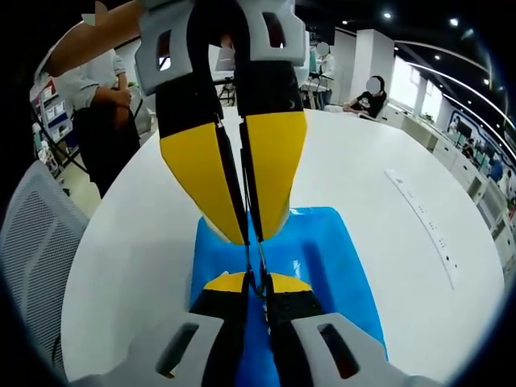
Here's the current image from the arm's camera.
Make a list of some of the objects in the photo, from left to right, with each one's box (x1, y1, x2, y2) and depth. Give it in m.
1. blue plastic tray: [190, 208, 385, 387]; 0.166 m
2. white cabinet: [377, 105, 405, 128]; 2.149 m

